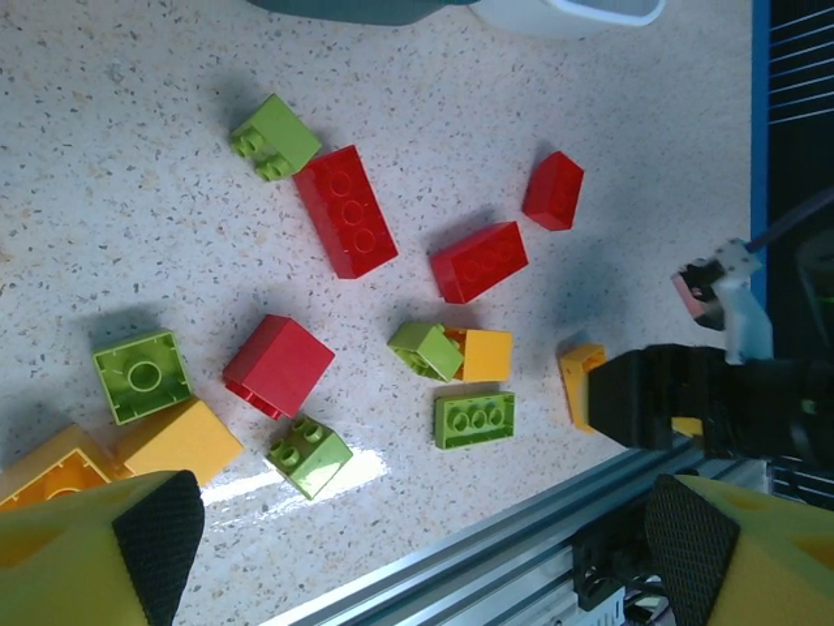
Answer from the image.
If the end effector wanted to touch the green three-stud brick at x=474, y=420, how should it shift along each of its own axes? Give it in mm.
35 mm to the right, 151 mm down and 209 mm forward
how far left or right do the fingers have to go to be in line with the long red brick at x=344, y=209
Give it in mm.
43 mm to the left
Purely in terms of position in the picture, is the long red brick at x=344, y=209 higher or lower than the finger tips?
higher
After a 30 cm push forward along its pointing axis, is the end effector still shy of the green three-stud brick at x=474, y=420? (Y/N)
N
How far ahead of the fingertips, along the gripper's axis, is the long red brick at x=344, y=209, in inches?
7.6 in
